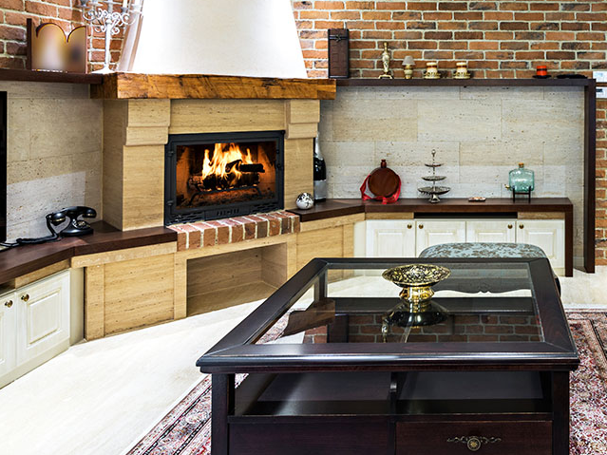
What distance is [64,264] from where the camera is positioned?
12.7 ft

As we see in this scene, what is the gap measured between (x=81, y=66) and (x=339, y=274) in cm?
208

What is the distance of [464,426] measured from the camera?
7.03ft

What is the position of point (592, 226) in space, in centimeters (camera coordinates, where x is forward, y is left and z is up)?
(571, -221, 1)

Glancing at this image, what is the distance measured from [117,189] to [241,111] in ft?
3.21

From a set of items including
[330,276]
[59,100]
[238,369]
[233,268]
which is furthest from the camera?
[233,268]

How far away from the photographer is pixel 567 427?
2.12 metres

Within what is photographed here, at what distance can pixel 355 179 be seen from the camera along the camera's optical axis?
5.98 m

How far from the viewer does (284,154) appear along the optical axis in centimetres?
531

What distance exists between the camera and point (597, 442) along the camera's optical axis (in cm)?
270

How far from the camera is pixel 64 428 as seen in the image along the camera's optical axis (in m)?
2.90

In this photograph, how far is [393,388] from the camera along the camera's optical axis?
2.25 meters

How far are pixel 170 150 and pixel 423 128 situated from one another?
220 centimetres

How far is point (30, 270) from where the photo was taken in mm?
3559

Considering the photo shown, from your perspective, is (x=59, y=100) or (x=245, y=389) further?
(x=59, y=100)

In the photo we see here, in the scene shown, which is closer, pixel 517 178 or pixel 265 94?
pixel 265 94

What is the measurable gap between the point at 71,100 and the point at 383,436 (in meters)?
3.14

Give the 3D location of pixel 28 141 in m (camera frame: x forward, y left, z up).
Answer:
(4.17, 1.52, 0.48)

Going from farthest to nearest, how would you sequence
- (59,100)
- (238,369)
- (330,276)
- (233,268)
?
(233,268), (59,100), (330,276), (238,369)

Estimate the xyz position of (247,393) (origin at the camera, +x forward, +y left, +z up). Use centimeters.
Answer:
(235, 18, -52)

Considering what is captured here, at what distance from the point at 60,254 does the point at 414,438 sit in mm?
2315

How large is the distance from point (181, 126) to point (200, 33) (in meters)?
0.60
